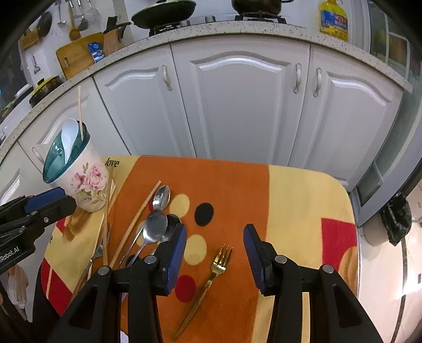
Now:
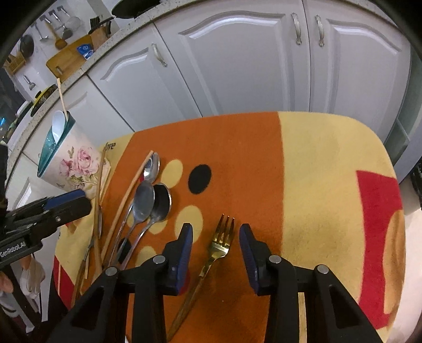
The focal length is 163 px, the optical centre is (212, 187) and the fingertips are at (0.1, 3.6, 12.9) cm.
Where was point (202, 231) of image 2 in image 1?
[206, 255]
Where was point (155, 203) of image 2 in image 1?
[167, 229]
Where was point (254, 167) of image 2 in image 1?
[247, 211]
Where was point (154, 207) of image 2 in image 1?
[165, 232]
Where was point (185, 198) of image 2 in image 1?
[192, 228]
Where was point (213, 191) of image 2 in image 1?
[215, 226]
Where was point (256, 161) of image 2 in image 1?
[249, 206]
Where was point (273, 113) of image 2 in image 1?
[265, 165]
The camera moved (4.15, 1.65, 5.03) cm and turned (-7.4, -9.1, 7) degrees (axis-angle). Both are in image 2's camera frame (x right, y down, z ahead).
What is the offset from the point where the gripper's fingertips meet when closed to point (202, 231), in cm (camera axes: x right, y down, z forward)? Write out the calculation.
Same point in image 1: (206, 255)
Lens distortion: small
Without the rotation = (206, 255) rotated by (7.4, 9.1, -7) degrees = (238, 231)
Disparity in x = 238 - 202 = 36 px
Pixels from centre = 238 - 212 = 26 px
Depth = (focal length * move right - pixels from centre * move ahead) / disparity = (163 * 4.15 - 26 * 5.03) / 36 = (676.45 - 130.78) / 36 = 545.67 / 36 = 15.2 cm
Right of the camera = (x - centre x) * depth / focal length = (202 - 212) * 15.2 / 163 = -0.9 cm
Down from the camera = (y - centre y) * depth / focal length = (231 - 187) * 15.2 / 163 = 4.1 cm
From the fingertips = (right, down, depth) - fingertips = (-0.9, 4.1, 15.2) - (0.1, 3.6, 12.9) = (-1.0, 0.5, 2.3) cm
Between the fingers? no
